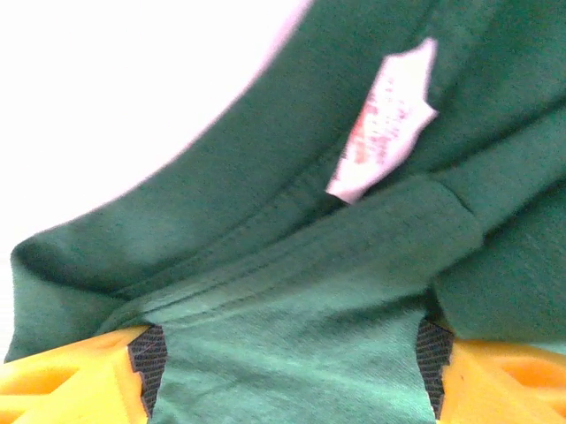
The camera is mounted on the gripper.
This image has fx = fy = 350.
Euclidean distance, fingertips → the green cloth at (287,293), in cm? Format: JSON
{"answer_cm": 1.8}
